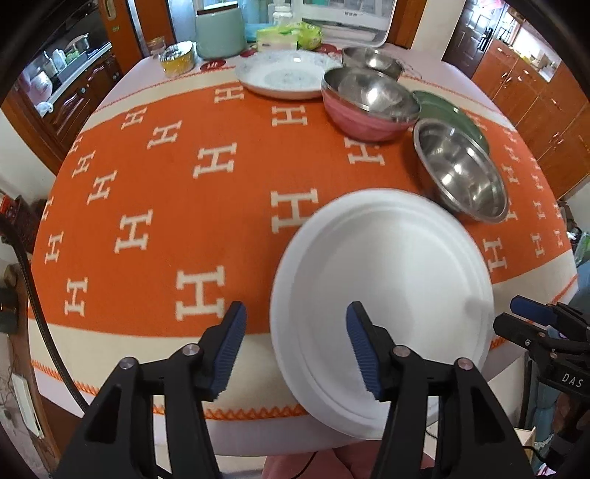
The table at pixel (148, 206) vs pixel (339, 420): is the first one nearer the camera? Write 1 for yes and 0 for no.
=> 0
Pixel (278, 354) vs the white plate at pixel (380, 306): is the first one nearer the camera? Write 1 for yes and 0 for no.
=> 1
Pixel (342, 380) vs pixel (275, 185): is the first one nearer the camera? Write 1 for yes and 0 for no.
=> 1
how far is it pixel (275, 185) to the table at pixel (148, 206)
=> 14.1 centimeters
